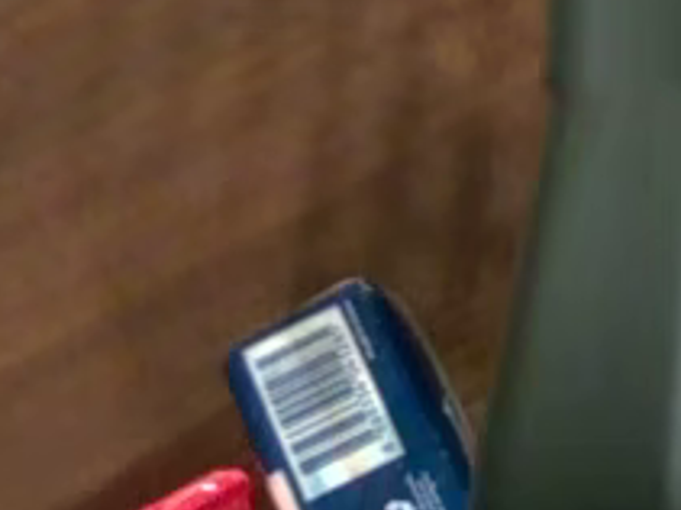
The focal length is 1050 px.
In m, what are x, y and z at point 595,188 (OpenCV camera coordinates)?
(0.022, -0.006, 0.089)

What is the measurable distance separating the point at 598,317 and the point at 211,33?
337mm

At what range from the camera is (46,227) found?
16.08 inches

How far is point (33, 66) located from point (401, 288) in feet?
0.562

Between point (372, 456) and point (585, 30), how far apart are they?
220 mm

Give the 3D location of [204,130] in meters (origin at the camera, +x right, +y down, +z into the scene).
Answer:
(-0.050, -0.048, 0.400)

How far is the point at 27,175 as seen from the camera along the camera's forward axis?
413mm

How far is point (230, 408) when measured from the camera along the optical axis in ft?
1.262

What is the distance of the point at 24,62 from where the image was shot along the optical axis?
16.50 inches

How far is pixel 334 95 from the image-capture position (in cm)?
39.0

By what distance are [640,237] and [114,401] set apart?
1.081ft

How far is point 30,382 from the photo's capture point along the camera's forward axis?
40.3 centimetres

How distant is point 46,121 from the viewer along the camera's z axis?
1.359 feet

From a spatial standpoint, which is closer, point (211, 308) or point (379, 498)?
point (379, 498)

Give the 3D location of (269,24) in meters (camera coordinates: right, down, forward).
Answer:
(-0.027, -0.089, 0.399)

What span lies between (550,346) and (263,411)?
0.732ft

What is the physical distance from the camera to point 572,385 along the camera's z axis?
0.287 feet

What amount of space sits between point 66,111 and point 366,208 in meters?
0.125

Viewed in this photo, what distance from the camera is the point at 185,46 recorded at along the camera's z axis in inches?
15.97
